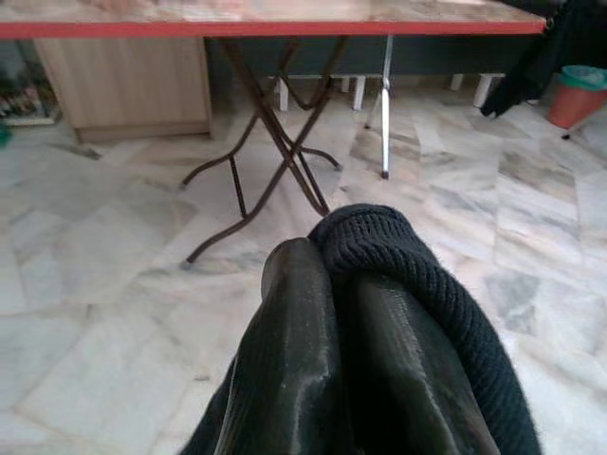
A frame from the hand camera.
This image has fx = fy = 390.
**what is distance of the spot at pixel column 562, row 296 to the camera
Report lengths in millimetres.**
1136 millimetres

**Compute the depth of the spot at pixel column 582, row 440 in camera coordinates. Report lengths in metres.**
0.837 metres

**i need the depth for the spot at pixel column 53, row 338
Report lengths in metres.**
0.932 metres

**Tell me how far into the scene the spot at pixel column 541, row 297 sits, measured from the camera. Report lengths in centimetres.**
112.7 centimetres

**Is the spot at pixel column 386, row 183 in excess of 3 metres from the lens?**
Nope

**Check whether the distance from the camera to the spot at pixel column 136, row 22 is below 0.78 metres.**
Yep

